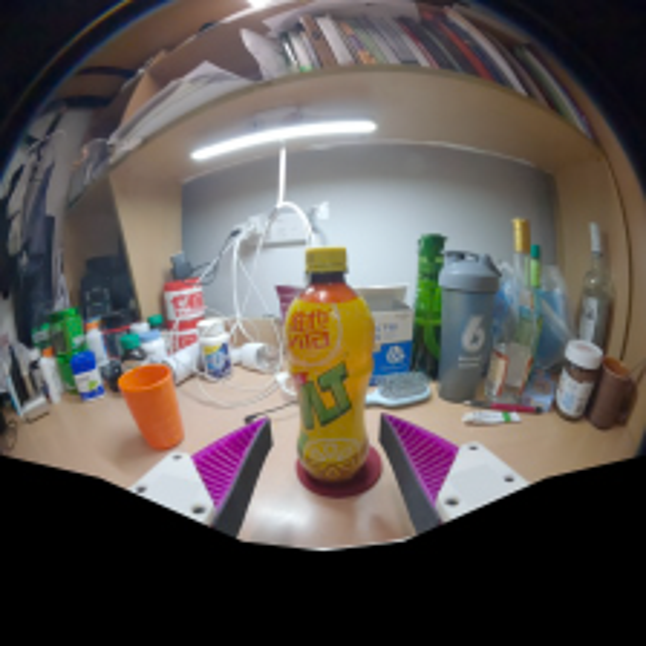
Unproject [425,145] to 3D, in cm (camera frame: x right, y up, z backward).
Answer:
(25.8, 45.0, -48.5)

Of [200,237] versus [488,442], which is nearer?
[488,442]

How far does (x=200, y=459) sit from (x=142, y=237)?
0.58 meters

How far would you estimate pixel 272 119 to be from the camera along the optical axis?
0.28m

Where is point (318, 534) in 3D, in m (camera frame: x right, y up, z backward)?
(-0.005, -0.177, -0.151)

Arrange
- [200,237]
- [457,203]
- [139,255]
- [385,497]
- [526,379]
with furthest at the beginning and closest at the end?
[200,237]
[457,203]
[139,255]
[526,379]
[385,497]

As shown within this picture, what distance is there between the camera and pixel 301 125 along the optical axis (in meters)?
0.29

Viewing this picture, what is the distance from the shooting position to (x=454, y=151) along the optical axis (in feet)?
1.54

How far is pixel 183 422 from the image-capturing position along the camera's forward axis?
0.992 feet

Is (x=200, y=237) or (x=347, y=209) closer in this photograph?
(x=347, y=209)

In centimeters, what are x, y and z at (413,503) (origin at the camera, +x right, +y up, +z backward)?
(3.5, -7.2, -7.5)

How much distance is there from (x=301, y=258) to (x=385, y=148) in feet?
1.22

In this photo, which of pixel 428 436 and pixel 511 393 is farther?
pixel 511 393

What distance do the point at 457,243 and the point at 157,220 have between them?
2.458 ft

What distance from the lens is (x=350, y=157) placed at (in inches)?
21.36

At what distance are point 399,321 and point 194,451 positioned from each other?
0.34 m

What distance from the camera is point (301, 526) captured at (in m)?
0.16

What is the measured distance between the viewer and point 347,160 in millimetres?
547

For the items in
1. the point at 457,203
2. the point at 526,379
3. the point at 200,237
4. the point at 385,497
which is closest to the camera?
the point at 385,497

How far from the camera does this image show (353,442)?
0.588ft

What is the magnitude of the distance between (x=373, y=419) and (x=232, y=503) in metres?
0.27

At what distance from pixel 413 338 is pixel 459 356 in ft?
0.39

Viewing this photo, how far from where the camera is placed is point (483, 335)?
29.8 centimetres
